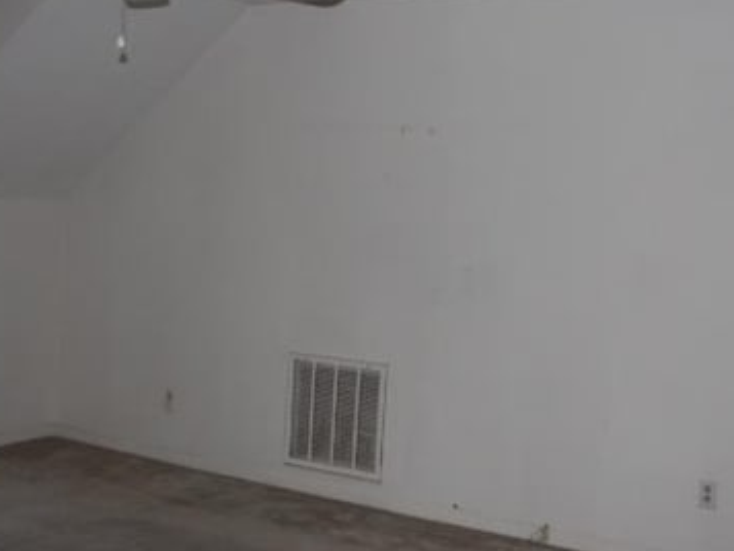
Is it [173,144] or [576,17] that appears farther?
[173,144]

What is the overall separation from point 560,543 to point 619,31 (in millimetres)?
2204

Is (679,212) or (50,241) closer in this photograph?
(679,212)

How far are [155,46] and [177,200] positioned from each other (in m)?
0.84

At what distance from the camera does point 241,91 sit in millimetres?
5292

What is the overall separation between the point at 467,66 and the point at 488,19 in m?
0.23

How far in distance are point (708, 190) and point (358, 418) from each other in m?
1.95

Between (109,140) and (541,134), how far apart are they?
97.7 inches

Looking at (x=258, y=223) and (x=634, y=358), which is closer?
(x=634, y=358)

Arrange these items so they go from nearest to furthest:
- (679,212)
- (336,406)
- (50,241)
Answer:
(679,212) < (336,406) < (50,241)

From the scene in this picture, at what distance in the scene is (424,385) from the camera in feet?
15.7

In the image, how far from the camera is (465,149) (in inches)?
183

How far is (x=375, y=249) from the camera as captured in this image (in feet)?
16.1

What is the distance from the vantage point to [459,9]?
463 centimetres

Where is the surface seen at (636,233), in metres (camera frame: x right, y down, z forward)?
(1.13, -0.18, 4.28)

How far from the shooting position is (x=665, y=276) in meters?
4.22

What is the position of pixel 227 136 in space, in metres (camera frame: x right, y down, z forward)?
(-0.72, -0.72, 5.34)

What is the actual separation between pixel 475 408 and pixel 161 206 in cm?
209

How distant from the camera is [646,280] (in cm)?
426

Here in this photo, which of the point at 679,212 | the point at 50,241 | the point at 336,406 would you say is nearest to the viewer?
the point at 679,212

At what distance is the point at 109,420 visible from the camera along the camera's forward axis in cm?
581

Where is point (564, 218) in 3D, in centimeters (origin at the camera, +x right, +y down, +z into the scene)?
(85, -24, 443)

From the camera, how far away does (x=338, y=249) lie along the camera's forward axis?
16.5ft
